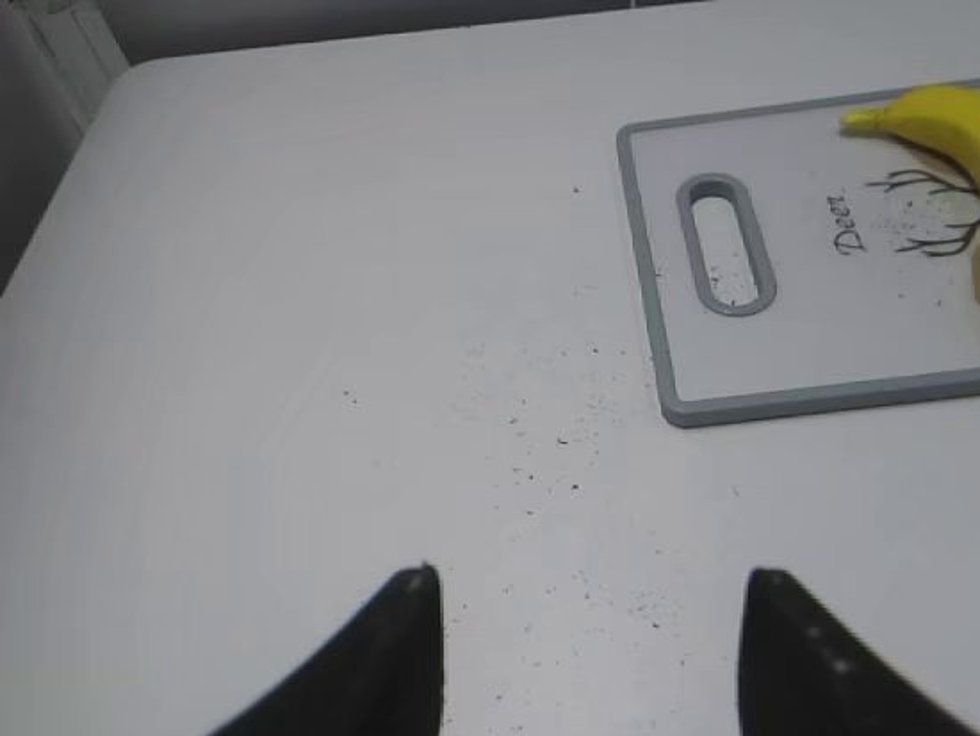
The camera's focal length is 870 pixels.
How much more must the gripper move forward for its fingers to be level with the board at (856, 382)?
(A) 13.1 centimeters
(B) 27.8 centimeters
B
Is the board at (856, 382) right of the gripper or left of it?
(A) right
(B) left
A
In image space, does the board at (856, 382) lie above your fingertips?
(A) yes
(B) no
A
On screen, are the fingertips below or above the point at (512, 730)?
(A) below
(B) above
B
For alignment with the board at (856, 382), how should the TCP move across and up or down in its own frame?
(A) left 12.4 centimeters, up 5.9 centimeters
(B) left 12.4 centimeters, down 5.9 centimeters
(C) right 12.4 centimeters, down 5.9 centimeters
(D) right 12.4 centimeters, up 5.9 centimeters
C
